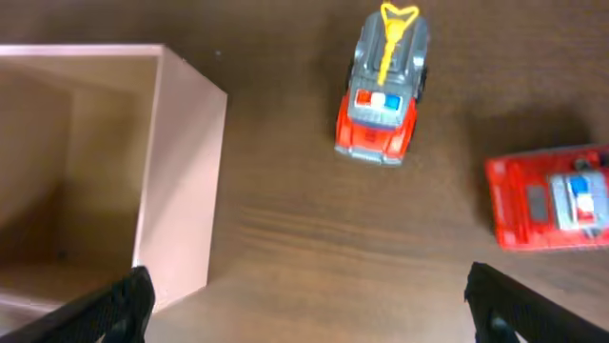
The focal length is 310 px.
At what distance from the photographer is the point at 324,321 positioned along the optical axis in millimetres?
270

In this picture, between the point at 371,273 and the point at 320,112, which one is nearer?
the point at 371,273

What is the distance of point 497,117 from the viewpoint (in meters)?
0.26

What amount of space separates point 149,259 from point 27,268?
0.591 feet

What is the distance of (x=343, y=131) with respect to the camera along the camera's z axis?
0.24m

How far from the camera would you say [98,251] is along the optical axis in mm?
320

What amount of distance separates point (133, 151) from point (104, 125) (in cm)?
4.9

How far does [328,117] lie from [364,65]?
0.08 m

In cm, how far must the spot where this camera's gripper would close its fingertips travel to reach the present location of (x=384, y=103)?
15.0

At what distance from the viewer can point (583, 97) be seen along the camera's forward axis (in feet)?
0.80

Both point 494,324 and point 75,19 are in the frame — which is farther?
point 75,19

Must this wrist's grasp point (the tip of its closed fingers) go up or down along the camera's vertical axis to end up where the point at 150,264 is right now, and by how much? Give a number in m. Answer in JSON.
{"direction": "down", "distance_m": 0.029}

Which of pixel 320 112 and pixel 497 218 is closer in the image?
pixel 497 218

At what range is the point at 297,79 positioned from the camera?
0.29 m

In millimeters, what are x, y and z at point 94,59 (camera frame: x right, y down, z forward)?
(-163, -87, 241)

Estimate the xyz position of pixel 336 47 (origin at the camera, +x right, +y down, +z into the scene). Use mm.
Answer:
(33, -116, 290)

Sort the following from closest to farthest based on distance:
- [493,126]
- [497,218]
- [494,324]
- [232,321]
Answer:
[494,324]
[497,218]
[493,126]
[232,321]

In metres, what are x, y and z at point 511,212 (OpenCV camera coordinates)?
(0.148, 0.030, 0.216)

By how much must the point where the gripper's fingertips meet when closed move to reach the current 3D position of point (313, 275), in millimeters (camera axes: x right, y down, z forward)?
(11, 59, 181)

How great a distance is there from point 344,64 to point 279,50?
0.07 m

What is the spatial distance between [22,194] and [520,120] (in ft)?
1.51

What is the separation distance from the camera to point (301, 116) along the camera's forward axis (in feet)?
0.96

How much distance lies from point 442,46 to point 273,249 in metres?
0.24

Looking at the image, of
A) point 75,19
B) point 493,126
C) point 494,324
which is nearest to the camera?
point 494,324

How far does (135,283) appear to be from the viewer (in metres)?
0.09

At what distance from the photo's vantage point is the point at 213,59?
31.5 centimetres

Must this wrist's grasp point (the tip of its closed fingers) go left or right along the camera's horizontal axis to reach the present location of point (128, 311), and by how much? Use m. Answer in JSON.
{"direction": "left", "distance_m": 0.047}
